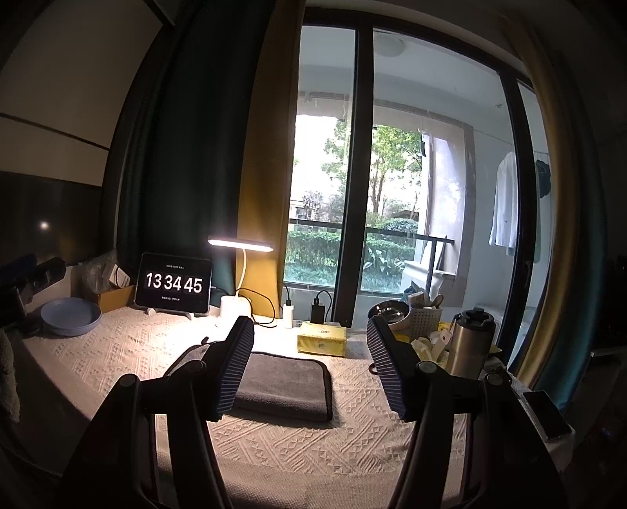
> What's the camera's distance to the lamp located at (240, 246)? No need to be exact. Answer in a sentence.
From the viewpoint of this photo, the lamp located at (240, 246) is 56 cm away.
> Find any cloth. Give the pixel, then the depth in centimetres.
(352, 442), 27 cm
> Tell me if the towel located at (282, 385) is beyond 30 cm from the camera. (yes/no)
yes
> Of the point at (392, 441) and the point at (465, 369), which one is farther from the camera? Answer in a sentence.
From the camera's viewpoint, the farther of the point at (465, 369) and the point at (392, 441) is the point at (465, 369).
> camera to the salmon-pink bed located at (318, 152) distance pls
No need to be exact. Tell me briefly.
I can't find the salmon-pink bed in this picture.
